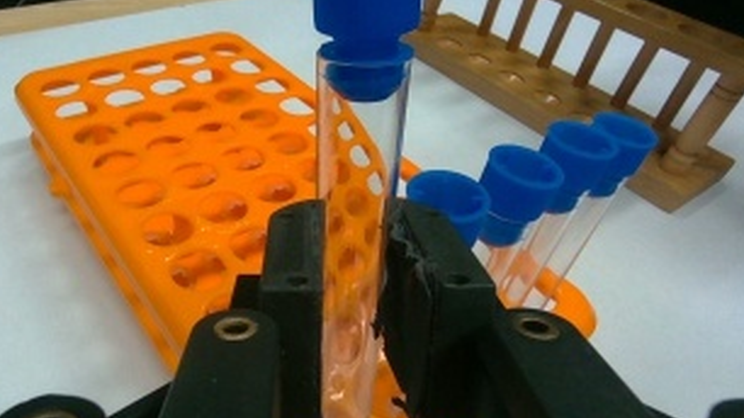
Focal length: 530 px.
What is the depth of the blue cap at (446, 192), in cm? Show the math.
Physical size ≈ 1.3 cm
Edge pixels: (421, 172), (482, 221)
Size in pixels = √((482 − 421)² + (221 − 172)²) = 78 px
Depth = focal length × physical size / size in pixels = 530 × 1.3 / 78 = 8.8 cm
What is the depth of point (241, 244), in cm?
18.7
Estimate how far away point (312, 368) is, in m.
0.080
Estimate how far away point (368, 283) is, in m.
0.086
